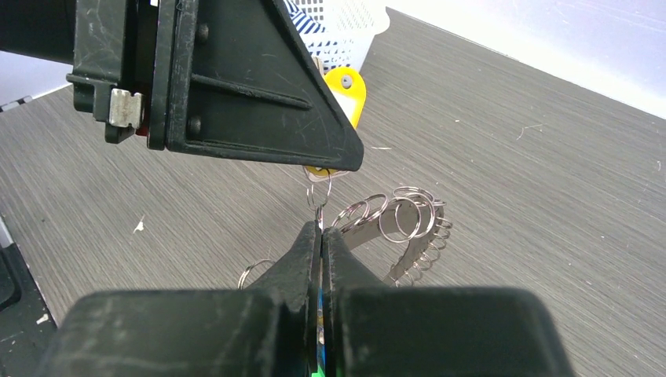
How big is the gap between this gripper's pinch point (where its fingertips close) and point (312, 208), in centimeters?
22.5

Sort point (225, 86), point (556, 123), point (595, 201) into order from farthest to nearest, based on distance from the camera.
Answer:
1. point (556, 123)
2. point (595, 201)
3. point (225, 86)

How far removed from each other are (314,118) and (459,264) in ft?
0.84

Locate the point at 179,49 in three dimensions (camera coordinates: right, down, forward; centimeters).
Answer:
(-4.4, -4.2, 9.9)

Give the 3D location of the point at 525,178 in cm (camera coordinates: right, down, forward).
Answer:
(23.5, -1.7, 40.2)

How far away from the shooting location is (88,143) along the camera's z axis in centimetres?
43.6

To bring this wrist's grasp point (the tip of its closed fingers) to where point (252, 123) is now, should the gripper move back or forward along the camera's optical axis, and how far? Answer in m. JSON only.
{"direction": "back", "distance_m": 0.023}

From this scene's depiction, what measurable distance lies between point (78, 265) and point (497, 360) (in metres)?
0.40

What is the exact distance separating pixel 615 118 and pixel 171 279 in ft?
1.98

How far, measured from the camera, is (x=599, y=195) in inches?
15.22

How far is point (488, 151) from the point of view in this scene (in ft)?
1.42

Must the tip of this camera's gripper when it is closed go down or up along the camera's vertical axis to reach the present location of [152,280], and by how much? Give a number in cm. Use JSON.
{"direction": "down", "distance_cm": 6.4}

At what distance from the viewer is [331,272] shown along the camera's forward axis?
9.0 centimetres

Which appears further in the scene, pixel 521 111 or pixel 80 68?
pixel 521 111

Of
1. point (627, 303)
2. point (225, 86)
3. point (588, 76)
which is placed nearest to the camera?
point (225, 86)

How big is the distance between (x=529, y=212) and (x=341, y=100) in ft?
1.04

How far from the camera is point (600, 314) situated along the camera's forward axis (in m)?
0.30

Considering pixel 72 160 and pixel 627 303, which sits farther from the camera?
pixel 72 160

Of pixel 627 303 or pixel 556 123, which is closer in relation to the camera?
pixel 627 303

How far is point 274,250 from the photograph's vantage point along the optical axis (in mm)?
340

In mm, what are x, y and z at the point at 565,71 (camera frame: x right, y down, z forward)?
(379, -195, 538)

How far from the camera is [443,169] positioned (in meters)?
0.41

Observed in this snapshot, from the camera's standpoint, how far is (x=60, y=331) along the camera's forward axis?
3.2cm

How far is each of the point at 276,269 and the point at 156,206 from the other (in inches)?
12.97

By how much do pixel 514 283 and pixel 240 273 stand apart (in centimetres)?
26.0

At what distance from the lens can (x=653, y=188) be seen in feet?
1.29

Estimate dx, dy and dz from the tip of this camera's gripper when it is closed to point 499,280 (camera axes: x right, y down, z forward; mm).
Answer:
(166, 65, 172)
